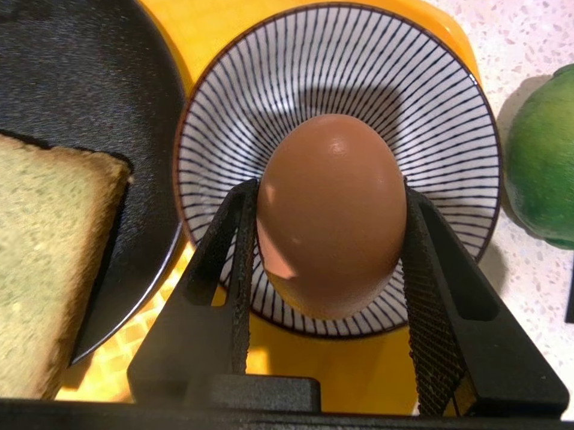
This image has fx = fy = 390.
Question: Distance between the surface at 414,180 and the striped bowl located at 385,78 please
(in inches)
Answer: approx 2 in

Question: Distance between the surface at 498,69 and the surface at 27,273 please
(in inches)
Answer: approx 10 in

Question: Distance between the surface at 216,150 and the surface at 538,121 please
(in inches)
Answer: approx 6 in

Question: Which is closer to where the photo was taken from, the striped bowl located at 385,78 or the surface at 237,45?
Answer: The surface at 237,45, by the look of it.

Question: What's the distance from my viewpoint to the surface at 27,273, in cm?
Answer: It's about 15 cm away.

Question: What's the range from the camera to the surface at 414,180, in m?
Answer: About 0.17 m.

